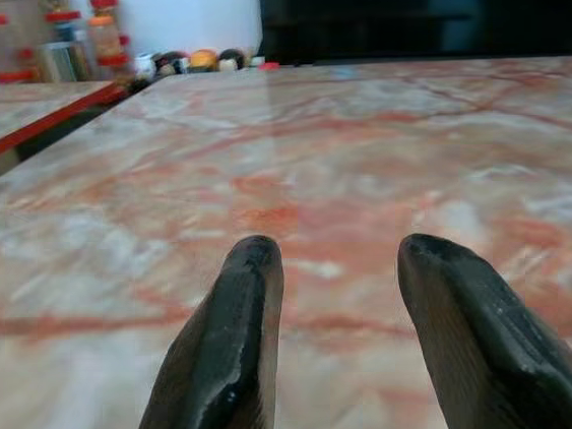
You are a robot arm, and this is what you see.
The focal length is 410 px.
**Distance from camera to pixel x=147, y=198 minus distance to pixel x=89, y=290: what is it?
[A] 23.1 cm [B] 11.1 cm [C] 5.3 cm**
[B]

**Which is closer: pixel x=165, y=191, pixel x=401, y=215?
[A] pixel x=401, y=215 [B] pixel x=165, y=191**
[A]

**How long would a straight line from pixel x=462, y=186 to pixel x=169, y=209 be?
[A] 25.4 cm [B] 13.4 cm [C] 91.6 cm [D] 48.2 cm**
[A]

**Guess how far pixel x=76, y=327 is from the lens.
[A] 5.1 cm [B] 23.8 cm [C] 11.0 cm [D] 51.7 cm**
[B]

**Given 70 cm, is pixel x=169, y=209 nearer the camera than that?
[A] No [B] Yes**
[B]

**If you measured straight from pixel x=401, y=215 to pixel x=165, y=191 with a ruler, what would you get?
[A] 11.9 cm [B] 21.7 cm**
[B]

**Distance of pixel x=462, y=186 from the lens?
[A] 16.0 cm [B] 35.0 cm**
[B]

